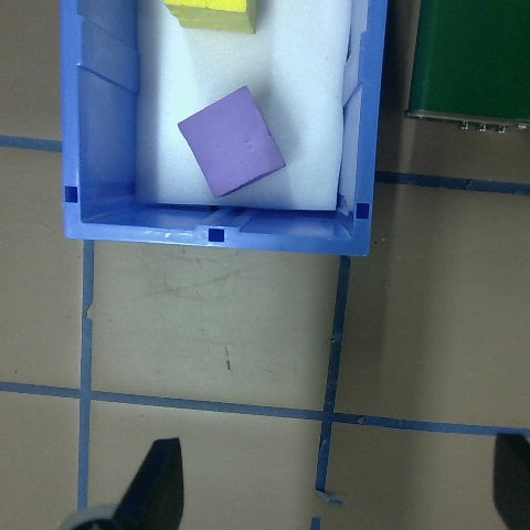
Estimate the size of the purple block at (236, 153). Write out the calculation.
Real size ≈ 6.2 cm
Edge pixels: (212, 105), (251, 183)
Apparent size = √((251 - 212)² + (183 - 105)²) = 87 px
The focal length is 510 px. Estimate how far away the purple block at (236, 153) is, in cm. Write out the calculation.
Depth = focal length × real size / apparent size = 510 × 6.2 / 87 = 36.3 cm
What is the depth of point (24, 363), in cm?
50.1
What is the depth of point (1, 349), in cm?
49.9
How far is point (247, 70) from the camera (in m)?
0.42
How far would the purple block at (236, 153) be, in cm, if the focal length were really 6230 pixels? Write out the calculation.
Depth = focal length × real size / apparent size = 6230 × 6.2 / 87 = 444.0 cm
